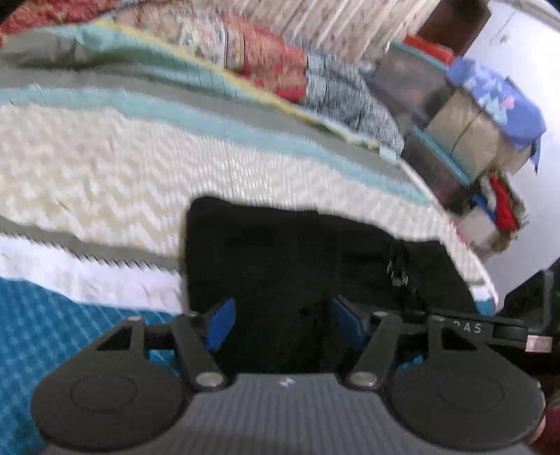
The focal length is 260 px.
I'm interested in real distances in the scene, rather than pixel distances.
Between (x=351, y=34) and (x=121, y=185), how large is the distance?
151.0 centimetres

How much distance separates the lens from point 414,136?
38.57 inches

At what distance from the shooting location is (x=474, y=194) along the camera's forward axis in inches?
31.05

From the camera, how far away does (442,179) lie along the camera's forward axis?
2.885 ft

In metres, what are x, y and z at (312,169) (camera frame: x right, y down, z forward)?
(0.048, -0.131, 0.471)

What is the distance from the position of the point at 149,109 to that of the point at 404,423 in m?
0.497

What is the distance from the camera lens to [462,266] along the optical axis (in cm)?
53.5

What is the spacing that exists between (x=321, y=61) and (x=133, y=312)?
0.882 metres

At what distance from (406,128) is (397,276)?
986 millimetres

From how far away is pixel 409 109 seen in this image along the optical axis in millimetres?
1019

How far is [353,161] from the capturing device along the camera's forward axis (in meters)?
0.638

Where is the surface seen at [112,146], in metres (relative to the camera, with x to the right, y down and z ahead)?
(-0.224, -0.121, 0.264)

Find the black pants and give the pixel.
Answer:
(298, 252)

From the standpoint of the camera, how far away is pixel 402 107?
1.052 metres

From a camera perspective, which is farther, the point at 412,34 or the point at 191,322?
the point at 412,34

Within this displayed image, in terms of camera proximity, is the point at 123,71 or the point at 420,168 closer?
the point at 123,71

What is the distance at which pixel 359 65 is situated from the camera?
1.263 metres

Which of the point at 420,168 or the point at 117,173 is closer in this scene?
the point at 117,173
